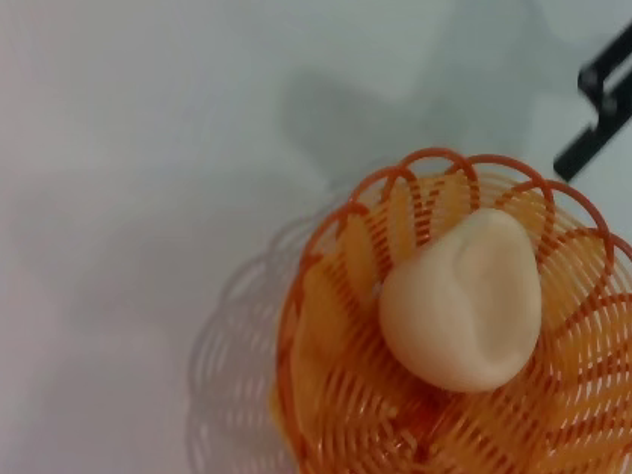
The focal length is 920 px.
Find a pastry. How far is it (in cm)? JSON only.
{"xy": [463, 304], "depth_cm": 31.6}
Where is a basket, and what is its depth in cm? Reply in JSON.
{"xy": [596, 427], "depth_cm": 32.8}
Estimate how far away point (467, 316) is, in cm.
31.6
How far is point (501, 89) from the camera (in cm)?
45.8
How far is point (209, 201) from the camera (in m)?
0.347
